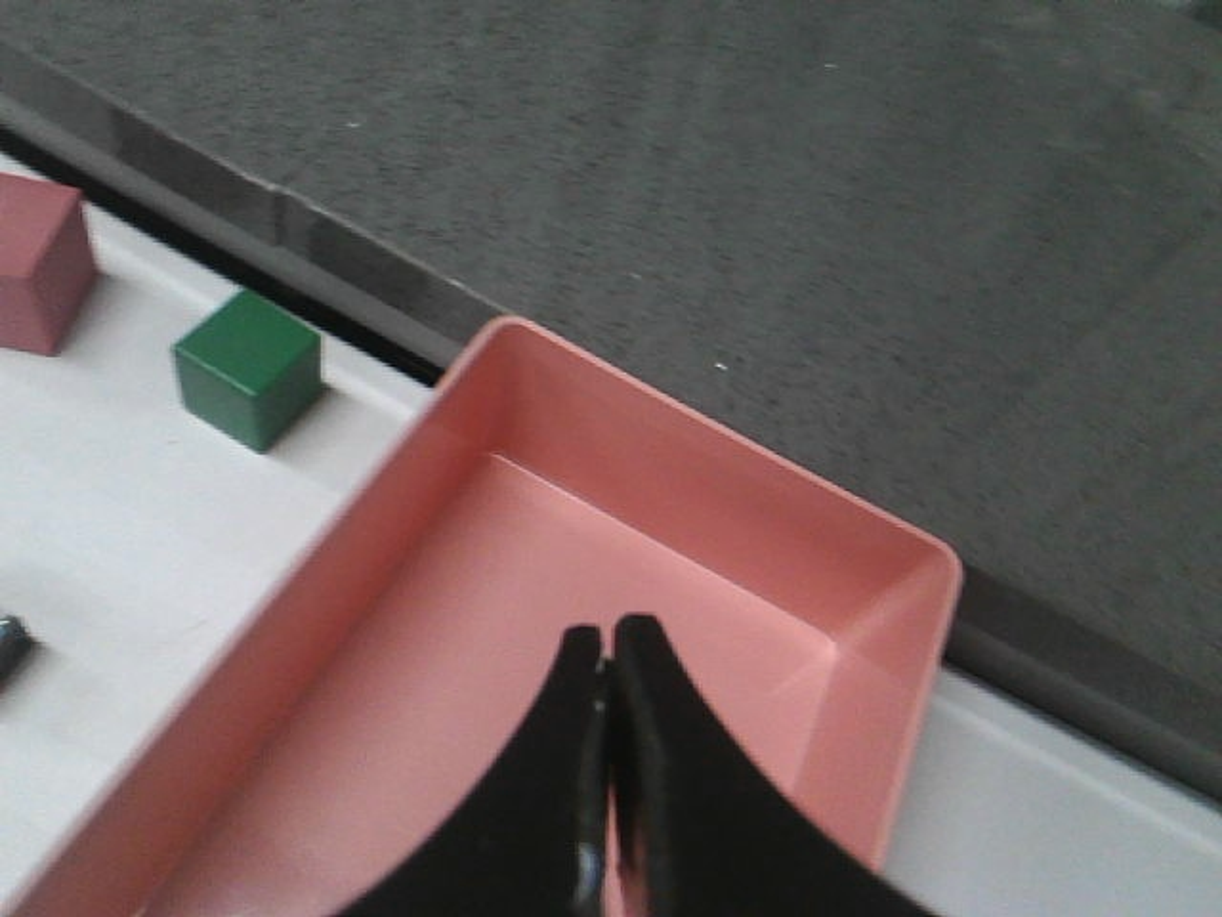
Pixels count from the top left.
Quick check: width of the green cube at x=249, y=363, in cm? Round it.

6 centimetres.

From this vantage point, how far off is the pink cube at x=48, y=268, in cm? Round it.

45 centimetres.

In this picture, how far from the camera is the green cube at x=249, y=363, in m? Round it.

0.45 metres.

